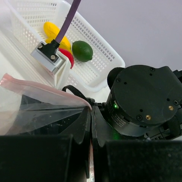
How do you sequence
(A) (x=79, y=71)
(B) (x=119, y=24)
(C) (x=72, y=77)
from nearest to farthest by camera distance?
(C) (x=72, y=77), (A) (x=79, y=71), (B) (x=119, y=24)

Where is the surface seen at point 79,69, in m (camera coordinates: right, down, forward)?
(-0.042, -0.077, 0.534)

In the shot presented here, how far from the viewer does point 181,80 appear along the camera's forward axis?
0.200 meters

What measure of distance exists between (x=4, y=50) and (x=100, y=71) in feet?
1.076

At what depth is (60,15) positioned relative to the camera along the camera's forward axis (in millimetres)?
563

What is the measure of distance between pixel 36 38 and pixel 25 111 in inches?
10.96

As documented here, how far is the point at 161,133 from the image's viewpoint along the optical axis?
0.183 metres

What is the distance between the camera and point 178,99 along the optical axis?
12.4 cm

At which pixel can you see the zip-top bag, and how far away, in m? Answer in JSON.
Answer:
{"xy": [39, 108], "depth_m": 0.145}

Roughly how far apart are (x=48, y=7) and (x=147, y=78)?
50.6 cm

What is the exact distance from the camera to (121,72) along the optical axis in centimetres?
12.9

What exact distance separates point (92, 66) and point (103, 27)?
22.8 cm

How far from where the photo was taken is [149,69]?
13.0 centimetres

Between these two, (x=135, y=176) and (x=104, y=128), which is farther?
(x=104, y=128)

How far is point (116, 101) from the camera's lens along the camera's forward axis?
0.118 metres

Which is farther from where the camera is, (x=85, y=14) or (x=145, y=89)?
(x=85, y=14)

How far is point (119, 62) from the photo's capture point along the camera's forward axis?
53.2 centimetres

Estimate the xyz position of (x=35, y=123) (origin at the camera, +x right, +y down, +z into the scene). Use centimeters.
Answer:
(-5.4, 3.1, 14.2)
